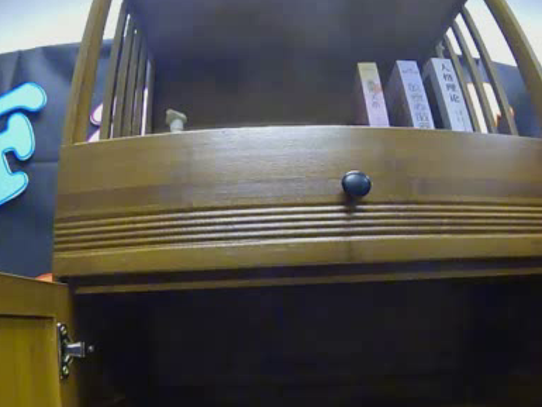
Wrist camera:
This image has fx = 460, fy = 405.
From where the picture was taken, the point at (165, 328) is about 653 mm away.
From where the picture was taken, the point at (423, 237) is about 378 mm away.
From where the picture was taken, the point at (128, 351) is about 517 mm away.
